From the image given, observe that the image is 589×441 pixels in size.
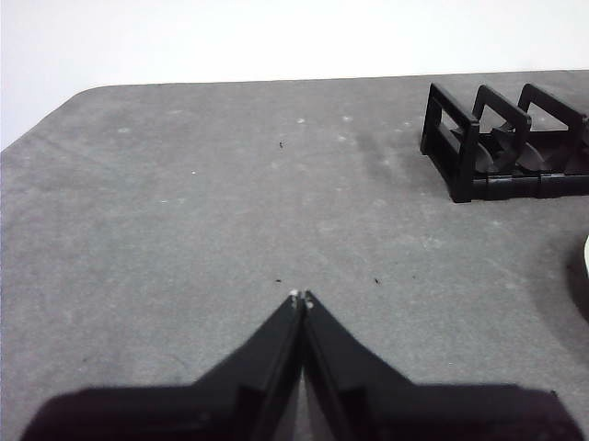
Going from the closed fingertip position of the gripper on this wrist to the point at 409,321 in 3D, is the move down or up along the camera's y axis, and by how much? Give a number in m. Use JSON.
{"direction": "down", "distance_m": 0.039}

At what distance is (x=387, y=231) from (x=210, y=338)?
17.3 cm

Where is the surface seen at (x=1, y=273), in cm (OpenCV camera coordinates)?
(-23.4, 4.1, 32.7)

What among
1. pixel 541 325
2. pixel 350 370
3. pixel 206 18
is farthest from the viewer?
pixel 206 18

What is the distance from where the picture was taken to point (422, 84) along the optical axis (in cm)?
69.2

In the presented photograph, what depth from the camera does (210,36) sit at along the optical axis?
697 mm

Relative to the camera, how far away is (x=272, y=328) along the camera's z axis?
103mm

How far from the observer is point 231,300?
0.971 feet

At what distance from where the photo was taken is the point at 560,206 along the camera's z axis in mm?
384

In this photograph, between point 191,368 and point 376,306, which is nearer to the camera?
point 191,368

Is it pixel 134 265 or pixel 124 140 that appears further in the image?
pixel 124 140

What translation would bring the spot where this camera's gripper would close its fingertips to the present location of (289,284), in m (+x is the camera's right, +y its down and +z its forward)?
(-0.009, 0.020, 0.175)

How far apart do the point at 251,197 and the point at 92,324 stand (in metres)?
0.185

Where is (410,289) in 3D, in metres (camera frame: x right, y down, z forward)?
(0.079, 0.050, 0.300)

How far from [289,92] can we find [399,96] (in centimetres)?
17.6

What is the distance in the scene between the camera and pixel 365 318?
0.280 metres

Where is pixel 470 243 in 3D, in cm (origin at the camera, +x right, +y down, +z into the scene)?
(13.8, 1.9, 34.2)

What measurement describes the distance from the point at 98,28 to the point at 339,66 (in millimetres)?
400

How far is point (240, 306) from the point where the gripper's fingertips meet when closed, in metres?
0.167

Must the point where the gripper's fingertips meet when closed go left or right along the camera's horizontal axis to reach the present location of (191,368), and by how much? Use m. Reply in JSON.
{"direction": "left", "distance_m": 0.065}

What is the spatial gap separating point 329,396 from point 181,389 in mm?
34

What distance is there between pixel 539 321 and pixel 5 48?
83.6 centimetres

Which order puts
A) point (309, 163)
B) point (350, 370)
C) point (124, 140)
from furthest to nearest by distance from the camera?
1. point (124, 140)
2. point (309, 163)
3. point (350, 370)

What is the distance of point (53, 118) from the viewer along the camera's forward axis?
2.001 ft

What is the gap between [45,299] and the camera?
302 mm

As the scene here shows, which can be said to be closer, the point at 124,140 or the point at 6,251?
the point at 6,251

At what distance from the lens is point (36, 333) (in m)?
0.276
